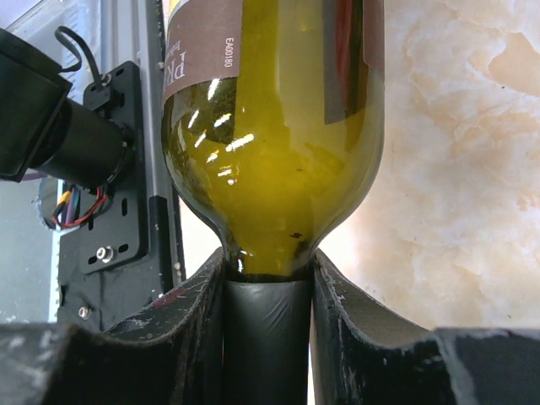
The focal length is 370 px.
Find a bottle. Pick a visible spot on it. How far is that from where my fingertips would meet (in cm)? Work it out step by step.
Where the fingertips would meet: at (271, 255), depth: about 14.9 cm
Bottle: at (272, 121), depth: about 10.0 cm
Ahead = object depth - fingertip depth = 10.0 - 14.9 = -4.9 cm
Right of the fingertips: about 0.1 cm
Down from the fingertips: about -4.3 cm
Distance = sqrt(ahead^2 + right^2 + down^2) = sqrt((-4.9)^2 + 0.1^2 + (-4.3)^2) = 6.5 cm
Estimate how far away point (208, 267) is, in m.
0.12
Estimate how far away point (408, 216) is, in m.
0.21
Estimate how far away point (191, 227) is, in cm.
27.6
